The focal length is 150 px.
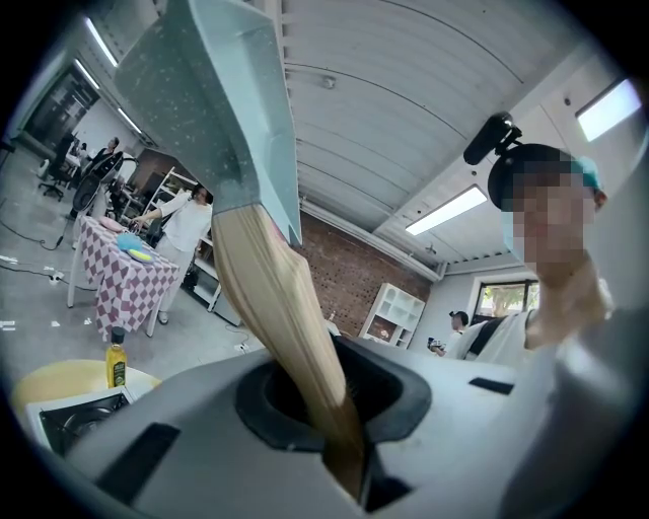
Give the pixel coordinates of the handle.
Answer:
(274,314)

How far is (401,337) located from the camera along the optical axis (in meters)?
2.670

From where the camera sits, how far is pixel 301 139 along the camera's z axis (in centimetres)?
180.6

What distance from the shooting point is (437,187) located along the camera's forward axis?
141.7 centimetres

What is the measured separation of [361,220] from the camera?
3.039 metres

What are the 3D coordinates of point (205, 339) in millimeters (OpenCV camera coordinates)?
(-1505, 974, 1473)

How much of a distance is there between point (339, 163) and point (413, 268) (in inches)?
93.07

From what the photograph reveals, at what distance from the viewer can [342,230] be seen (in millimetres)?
2935

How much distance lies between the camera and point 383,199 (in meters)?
2.266

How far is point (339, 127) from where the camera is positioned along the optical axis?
1.430 m

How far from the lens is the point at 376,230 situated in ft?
8.989

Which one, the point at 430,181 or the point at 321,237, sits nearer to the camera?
the point at 430,181

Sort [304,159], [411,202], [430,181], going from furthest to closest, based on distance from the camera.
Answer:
[304,159] > [411,202] > [430,181]

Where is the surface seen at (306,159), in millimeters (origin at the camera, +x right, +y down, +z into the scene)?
(-316, -1644, 2183)

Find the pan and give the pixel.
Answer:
(204, 112)

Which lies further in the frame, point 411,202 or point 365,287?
point 365,287

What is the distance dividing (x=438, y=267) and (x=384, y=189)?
1.998 metres

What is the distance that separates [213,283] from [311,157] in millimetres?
2807

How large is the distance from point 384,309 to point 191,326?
3.113 m

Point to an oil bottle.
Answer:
[117,356]
